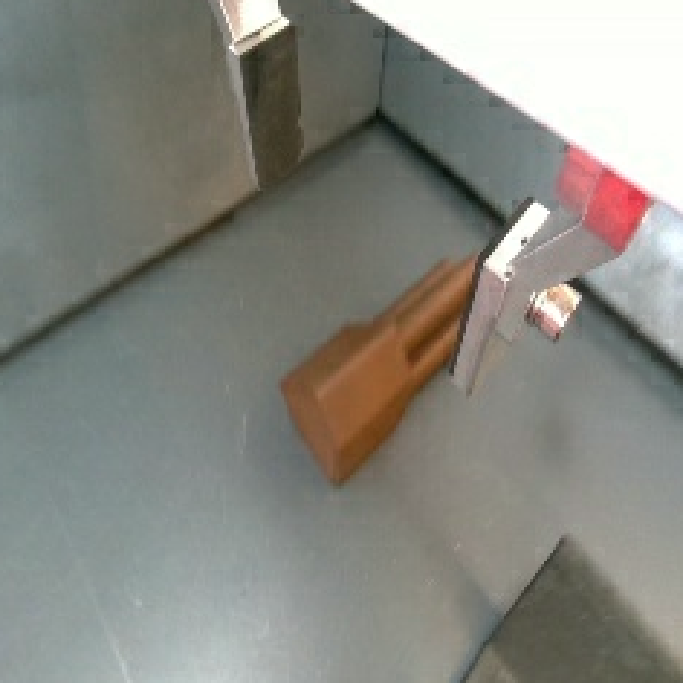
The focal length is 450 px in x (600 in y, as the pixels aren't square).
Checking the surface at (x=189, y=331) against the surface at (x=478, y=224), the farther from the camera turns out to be the surface at (x=478, y=224).
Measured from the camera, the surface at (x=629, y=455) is 20.8 centimeters away.
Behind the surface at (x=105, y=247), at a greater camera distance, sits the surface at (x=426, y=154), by 7.7 centimeters.
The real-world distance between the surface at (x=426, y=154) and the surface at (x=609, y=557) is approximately 20.7 centimeters.
